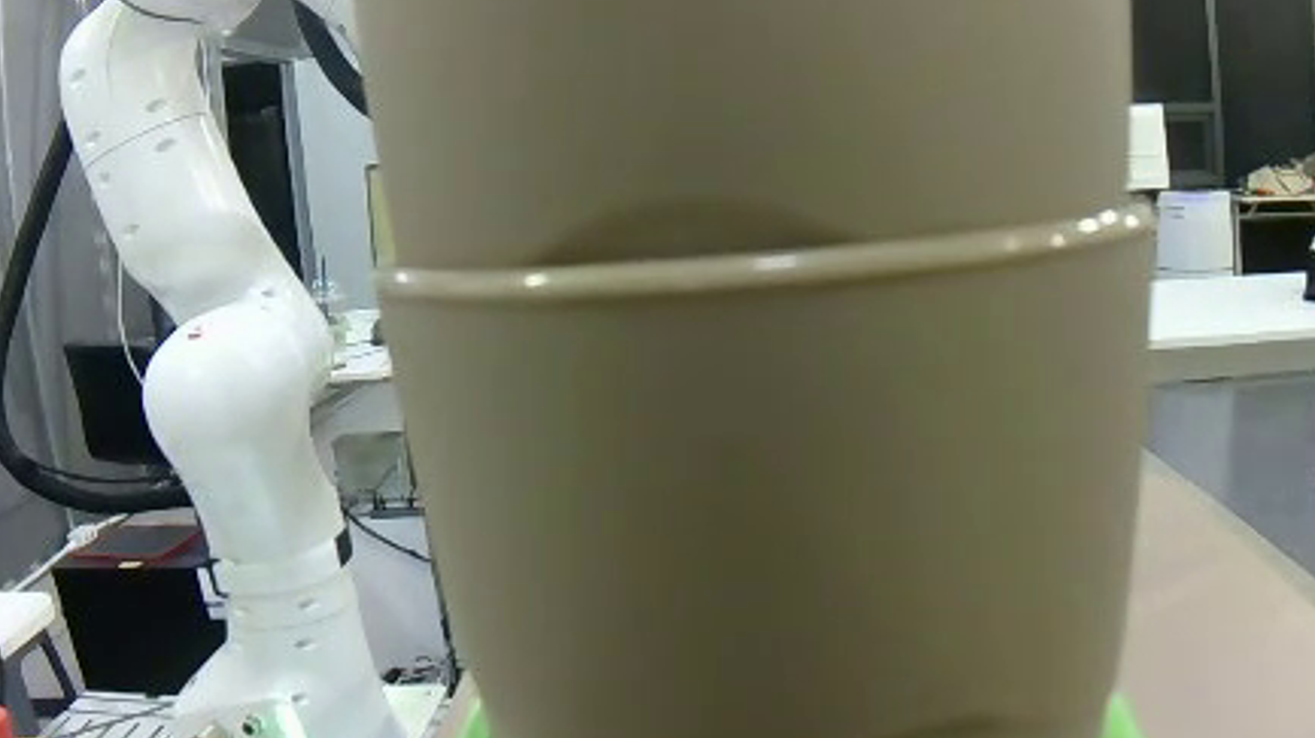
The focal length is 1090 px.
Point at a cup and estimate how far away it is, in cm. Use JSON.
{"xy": [788, 514], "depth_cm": 8.6}
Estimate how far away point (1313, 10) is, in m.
5.285
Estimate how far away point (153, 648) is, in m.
2.043
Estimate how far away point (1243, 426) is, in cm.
402.9
